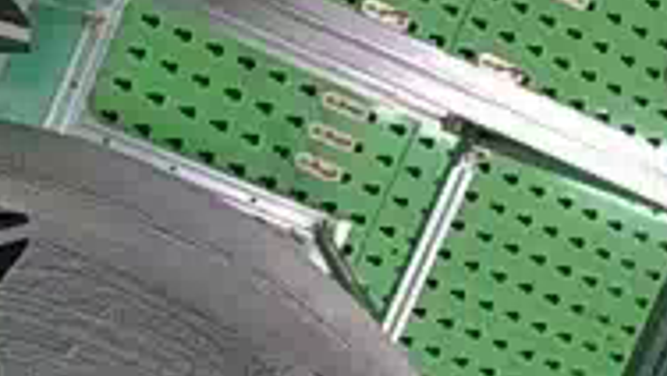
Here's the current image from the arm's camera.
Q1. what is distance of the point at (200, 282) to the camera
(a) 164 mm (b) 303 mm (c) 559 mm
A1. (a)

Q2. Estimate how far from the lens the point at (44, 72) is.
(a) 665 mm (b) 942 mm (c) 469 mm
A2. (b)

Q3. is the camera less than 600 mm away from the point at (303, 140)
(a) Yes (b) No
A3. (b)

